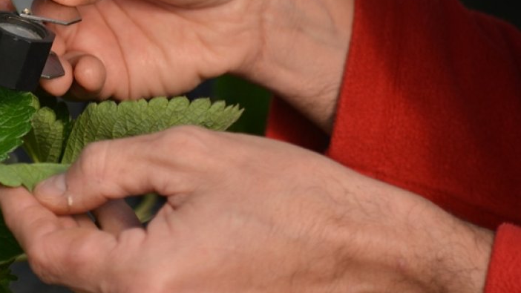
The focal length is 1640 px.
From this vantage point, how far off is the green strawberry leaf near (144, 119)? Estimated at 56.0 cm.
